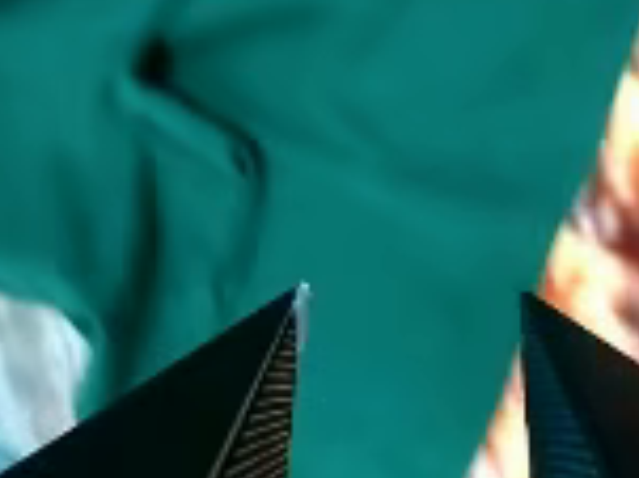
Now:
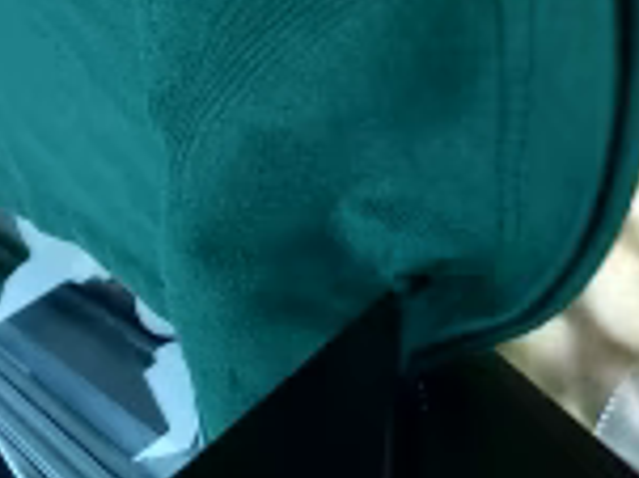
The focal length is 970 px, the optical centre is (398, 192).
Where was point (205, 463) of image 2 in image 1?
on the gripper
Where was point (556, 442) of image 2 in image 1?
on the gripper
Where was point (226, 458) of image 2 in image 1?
on the gripper
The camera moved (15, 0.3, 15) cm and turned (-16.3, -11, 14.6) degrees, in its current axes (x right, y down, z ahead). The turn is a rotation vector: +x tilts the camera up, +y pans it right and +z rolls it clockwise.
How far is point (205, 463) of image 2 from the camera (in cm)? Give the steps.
Same point in image 1: it moves with the camera, so can't triangulate
Depth by eye ≈ 12.8 cm
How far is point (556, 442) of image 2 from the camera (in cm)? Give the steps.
Same point in image 1: it moves with the camera, so can't triangulate
Depth by eye ≈ 13.4 cm
